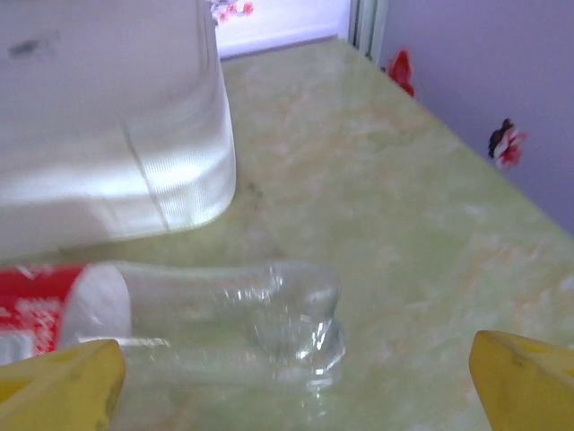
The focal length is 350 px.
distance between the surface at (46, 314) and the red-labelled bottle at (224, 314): 8.7cm
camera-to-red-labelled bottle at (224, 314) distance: 20.0cm
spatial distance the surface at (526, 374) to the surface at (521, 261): 17.9cm
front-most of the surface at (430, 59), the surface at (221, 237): the surface at (221, 237)
